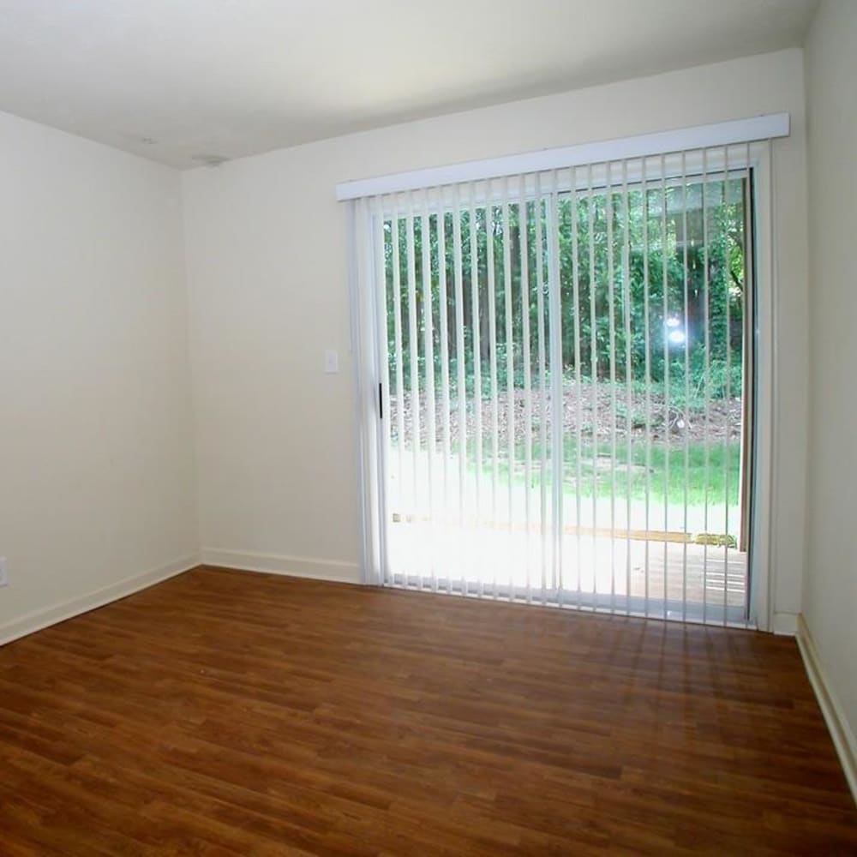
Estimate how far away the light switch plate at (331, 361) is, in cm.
350.0
